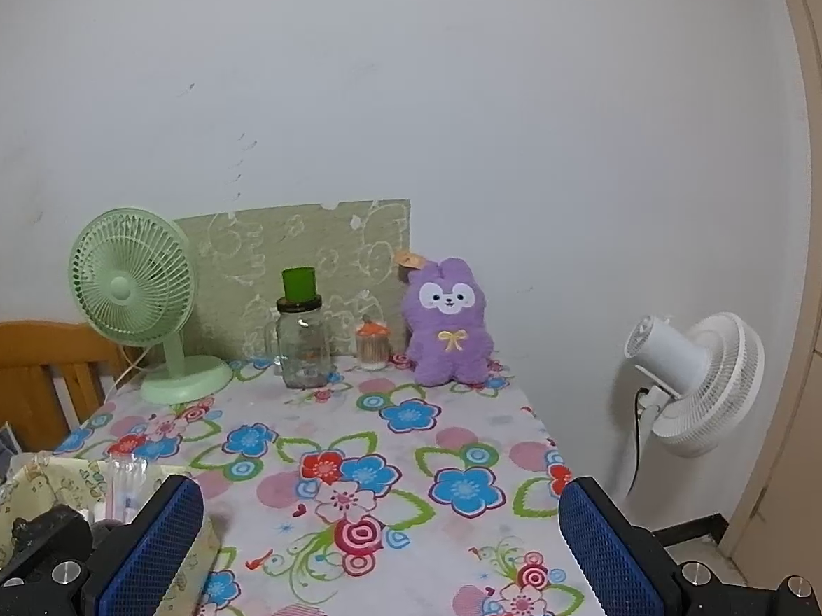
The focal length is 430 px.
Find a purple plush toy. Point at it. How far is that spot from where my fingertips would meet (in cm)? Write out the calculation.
Where the fingertips would meet: pixel (383, 476), depth ~ 12.9 cm
Purple plush toy: pixel (443, 305), depth ~ 68.1 cm
Forward = object depth - fingertip depth = 68.1 - 12.9 = 55.2 cm
Right of the fingertips ~ 10.1 cm
Down from the fingertips ~ -11.9 cm
Distance = sqrt(forward**2 + right**2 + down**2) = sqrt(55.2**2 + 10.1**2 + (-11.9)**2) = 57.4 cm
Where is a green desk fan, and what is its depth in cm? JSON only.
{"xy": [131, 274], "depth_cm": 52.9}
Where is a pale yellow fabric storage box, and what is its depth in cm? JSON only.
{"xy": [46, 482], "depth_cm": 33.1}
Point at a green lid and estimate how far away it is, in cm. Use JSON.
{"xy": [299, 280], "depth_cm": 64.1}
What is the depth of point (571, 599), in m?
0.290
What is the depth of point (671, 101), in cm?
61.7
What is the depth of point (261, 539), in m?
0.382
